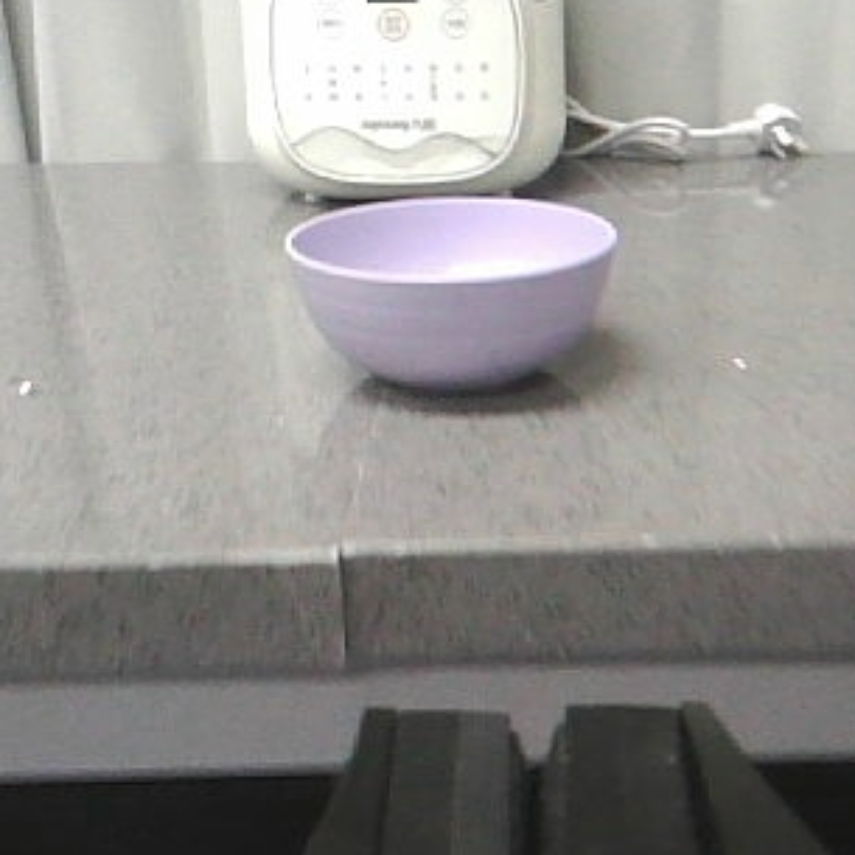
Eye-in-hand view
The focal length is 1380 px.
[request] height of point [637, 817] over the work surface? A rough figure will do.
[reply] 136 mm.
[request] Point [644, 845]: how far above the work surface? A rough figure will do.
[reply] 136 mm.
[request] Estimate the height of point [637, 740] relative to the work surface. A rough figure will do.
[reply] 135 mm.
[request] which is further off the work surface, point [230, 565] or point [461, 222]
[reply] Point [461, 222].
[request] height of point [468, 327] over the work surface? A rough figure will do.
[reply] 40 mm.
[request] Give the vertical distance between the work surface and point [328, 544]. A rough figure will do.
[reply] 0 mm.
